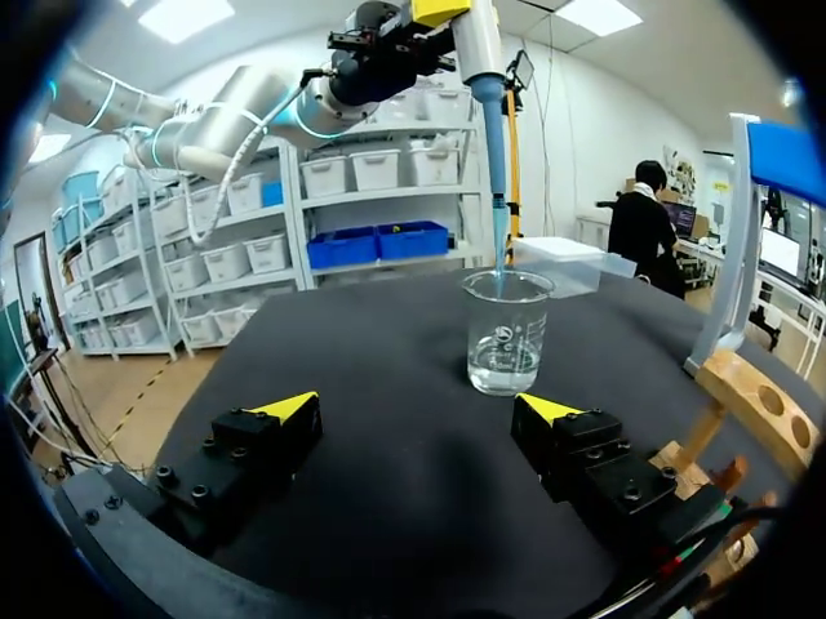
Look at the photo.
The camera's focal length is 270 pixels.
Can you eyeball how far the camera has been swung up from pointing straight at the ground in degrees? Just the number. 66
